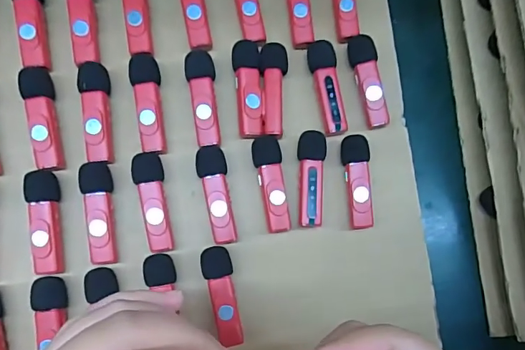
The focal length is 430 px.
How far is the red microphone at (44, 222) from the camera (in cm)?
26.8
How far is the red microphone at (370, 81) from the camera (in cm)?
30.4
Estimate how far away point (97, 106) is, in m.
0.28
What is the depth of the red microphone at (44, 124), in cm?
27.6
